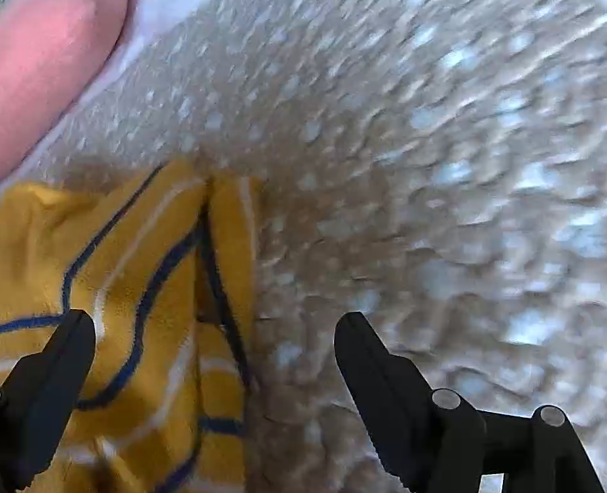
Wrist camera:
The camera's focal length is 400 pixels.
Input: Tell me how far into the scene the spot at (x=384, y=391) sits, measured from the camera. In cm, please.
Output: ~8.2 centimeters
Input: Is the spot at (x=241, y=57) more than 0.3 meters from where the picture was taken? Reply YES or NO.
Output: NO
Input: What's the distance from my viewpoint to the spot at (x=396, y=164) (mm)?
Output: ~161 millimeters
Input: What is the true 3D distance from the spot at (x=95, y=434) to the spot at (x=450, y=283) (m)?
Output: ~0.128 meters
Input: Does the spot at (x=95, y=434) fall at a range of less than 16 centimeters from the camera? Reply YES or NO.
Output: YES
